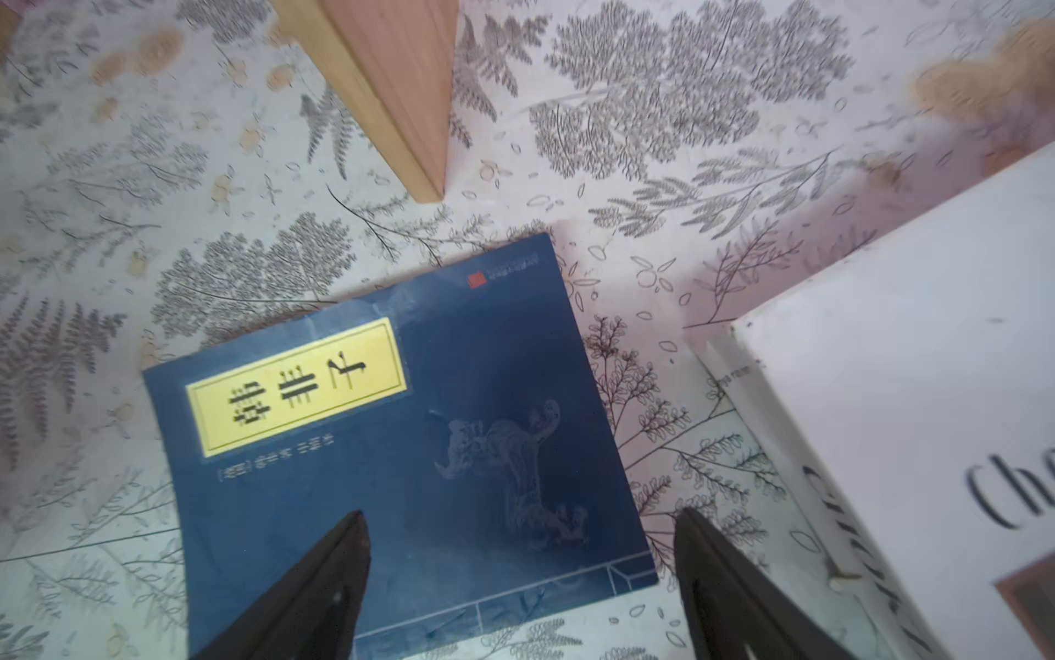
[request] How much is the width of the yellow label in inches? Number only.
[reply] 1.2
[request] Which one's nearer, the white book at column 884, row 377 or the central navy book at column 412, row 406?
[reply] white book
[request] How long do you think the yellow label is in inches? Number only.
[reply] 3.7
[request] Work out how far the yellow label is from the camera's viewpoint. Give it in inches. Number only.
[reply] 6.3
[request] Checking: how far is the central navy book at column 412, row 406 from the yellow label at column 338, row 372 in inches? Number only.
[reply] 1.4
